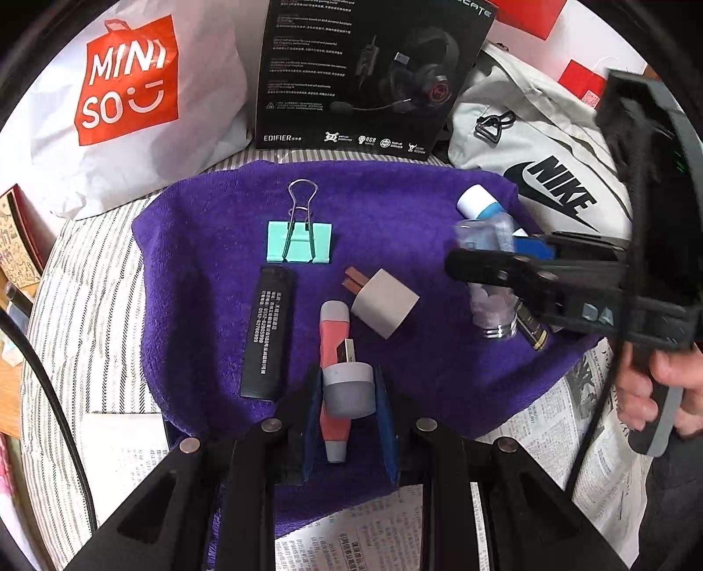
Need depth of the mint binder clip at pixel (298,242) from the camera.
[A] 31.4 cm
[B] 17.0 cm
[B] 17.0 cm
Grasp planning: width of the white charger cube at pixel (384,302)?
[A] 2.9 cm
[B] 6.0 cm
[A] 2.9 cm
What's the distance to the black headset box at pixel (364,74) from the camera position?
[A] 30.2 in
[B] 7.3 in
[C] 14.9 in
[B] 7.3 in
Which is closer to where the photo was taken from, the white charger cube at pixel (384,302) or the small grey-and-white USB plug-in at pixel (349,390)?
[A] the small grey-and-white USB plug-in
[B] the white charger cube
[A] the small grey-and-white USB plug-in
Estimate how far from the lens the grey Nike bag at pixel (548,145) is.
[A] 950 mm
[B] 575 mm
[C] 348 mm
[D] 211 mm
[D] 211 mm
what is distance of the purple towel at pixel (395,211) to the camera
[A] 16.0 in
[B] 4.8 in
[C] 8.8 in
[C] 8.8 in
